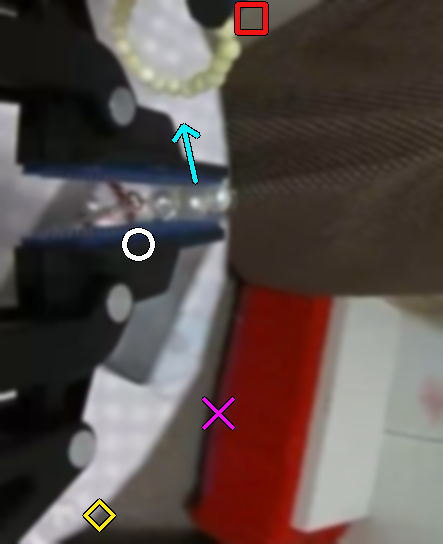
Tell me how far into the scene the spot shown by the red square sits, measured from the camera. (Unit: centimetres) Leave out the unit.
99.3
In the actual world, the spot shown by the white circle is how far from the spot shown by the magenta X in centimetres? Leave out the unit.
122.8
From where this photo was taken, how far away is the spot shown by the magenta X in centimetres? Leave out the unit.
125.3
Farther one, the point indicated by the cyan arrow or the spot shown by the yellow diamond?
spot shown by the yellow diamond
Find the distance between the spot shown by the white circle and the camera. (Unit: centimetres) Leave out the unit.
8.8
